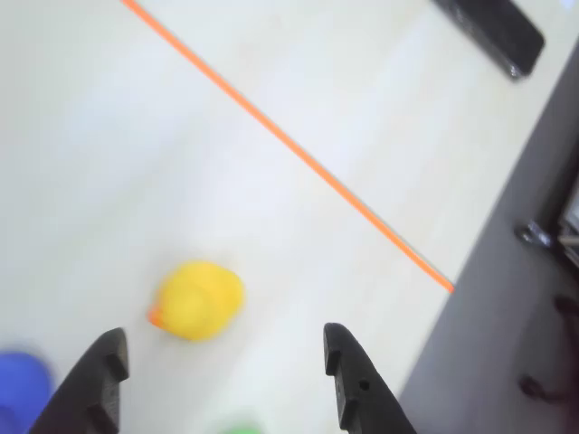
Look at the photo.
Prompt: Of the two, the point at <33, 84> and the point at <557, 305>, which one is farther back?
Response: point at <557, 305>

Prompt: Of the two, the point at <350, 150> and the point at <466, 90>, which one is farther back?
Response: point at <466, 90>

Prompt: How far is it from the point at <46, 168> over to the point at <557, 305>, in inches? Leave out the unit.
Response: 64.7

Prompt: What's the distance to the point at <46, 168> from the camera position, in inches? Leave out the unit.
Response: 9.4

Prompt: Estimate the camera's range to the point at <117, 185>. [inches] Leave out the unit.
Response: 9.9

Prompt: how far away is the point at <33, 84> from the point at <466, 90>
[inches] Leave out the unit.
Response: 17.7

